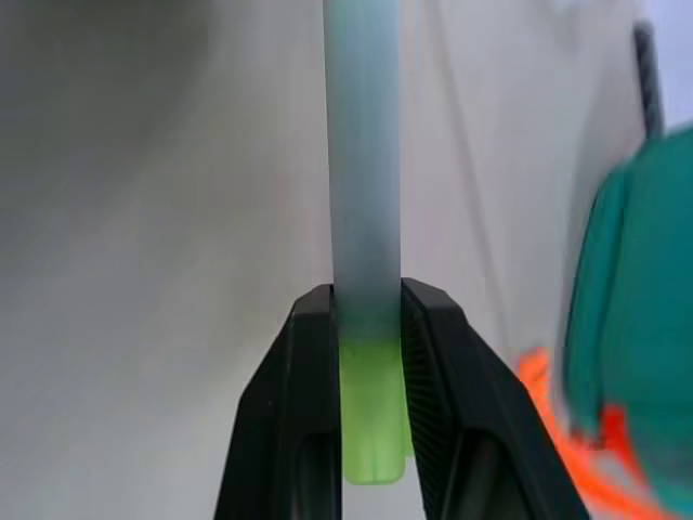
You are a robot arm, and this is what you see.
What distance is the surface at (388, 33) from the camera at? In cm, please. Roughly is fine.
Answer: 8 cm.
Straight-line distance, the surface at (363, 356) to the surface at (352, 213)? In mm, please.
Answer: 30 mm.
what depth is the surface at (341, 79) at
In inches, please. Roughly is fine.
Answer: 3 in.
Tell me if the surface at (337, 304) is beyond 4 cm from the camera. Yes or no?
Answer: Yes.
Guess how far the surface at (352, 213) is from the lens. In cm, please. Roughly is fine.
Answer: 8 cm.
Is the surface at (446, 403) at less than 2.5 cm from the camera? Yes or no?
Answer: No.
